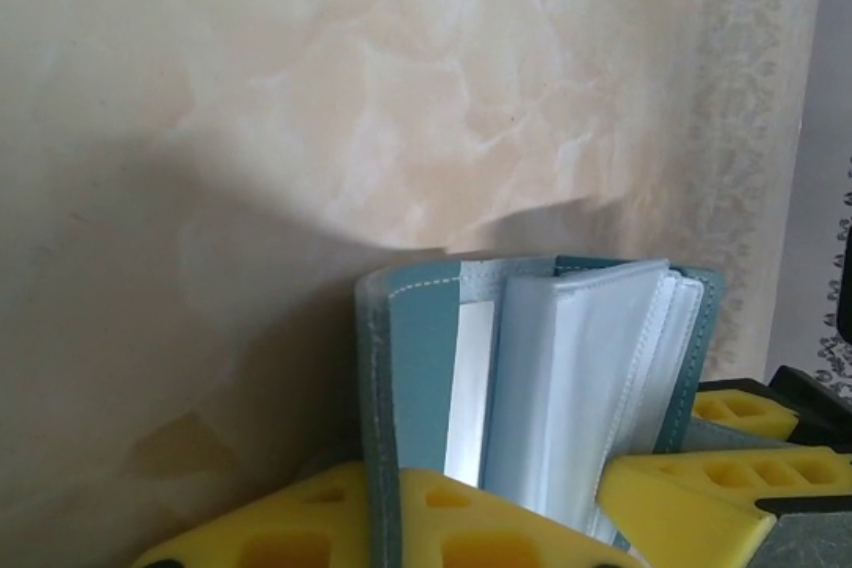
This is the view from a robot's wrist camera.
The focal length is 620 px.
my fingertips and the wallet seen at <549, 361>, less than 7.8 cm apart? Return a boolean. true
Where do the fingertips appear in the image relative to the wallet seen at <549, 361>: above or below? below
